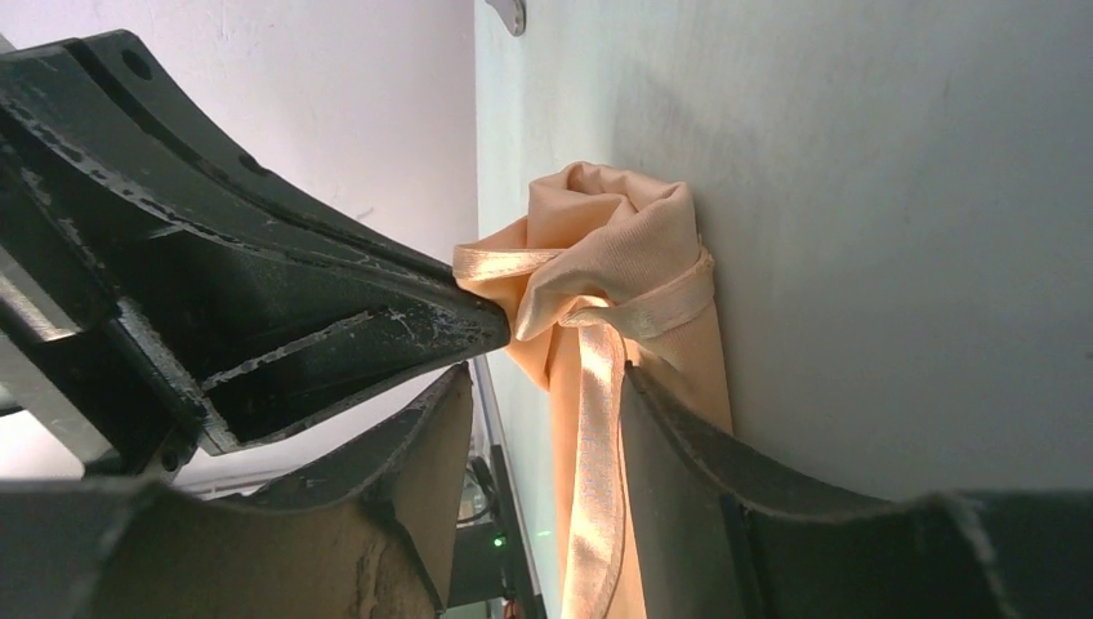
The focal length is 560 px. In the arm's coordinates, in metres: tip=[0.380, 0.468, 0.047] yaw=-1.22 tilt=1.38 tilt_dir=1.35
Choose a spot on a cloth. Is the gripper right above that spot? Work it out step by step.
Cloth: at (593, 271)
Going straight down, the gripper lands at: (545, 372)
Gap right in the picture ≈ 0.020 m
Gap up in the picture ≈ 0.033 m
Picture right, in the arm's axes = (cos(yaw), sin(yaw)) = (cos(-1.22), sin(-1.22)) = (0.344, -0.939)
Picture up, in the arm's axes = (-sin(yaw), cos(yaw)) = (0.939, 0.344)
Move = gap right * picture right + gap up * picture up = 0.020 * (0.344, -0.939) + 0.033 * (0.939, 0.344) = (0.038, -0.007) m
New position = tip + move = (0.380, 0.468) + (0.038, -0.007) = (0.418, 0.461) m
Distance to move = sqrt(0.038^2 + (-0.007)^2) = 0.039 m
Lined up (within 0.02 m)? 0.039 >= 0.02, so no
